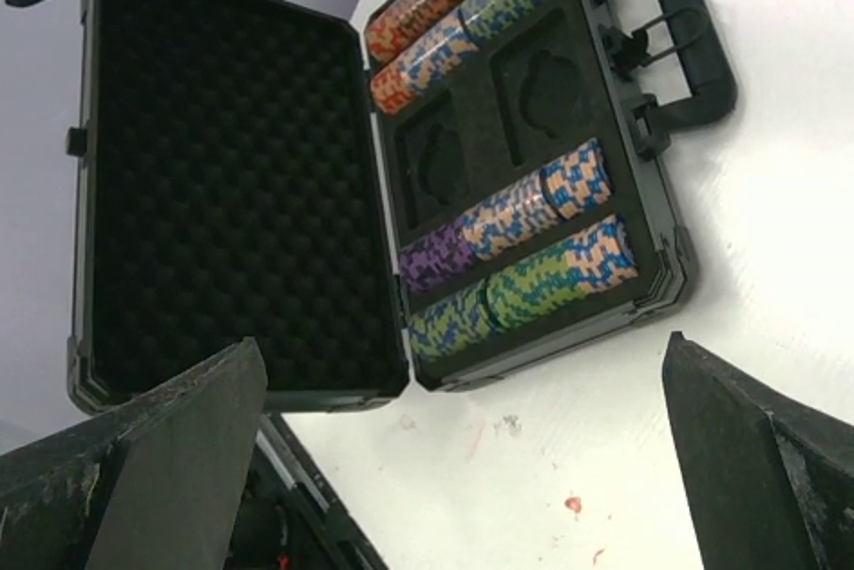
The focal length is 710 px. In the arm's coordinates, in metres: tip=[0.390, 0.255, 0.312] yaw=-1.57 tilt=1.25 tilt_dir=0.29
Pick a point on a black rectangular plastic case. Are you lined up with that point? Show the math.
Black rectangular plastic case: at (236, 198)
Where the gripper would land if it went straight down: (849, 416)
Error right in the image ≈ -0.340 m
Error up in the image ≈ 0.160 m
Image right, in the arm's axes = (cos(yaw), sin(yaw)) = (cos(-1.57), sin(-1.57)) = (0.001, -1.000)
Image up, in the arm's axes = (-sin(yaw), cos(yaw)) = (1.000, 0.001)
Move = error right × image right + error up × image up = -0.340 × (0.001, -1.000) + 0.160 × (1.000, 0.001) = (0.160, 0.340) m
Target = tip + move = (0.390, 0.255) + (0.160, 0.340) = (0.550, 0.595) m
Distance to move = √(0.160² + 0.340²) = 0.376 m
Lined up (within 0.02 m)? 0.376 ≥ 0.02, so no
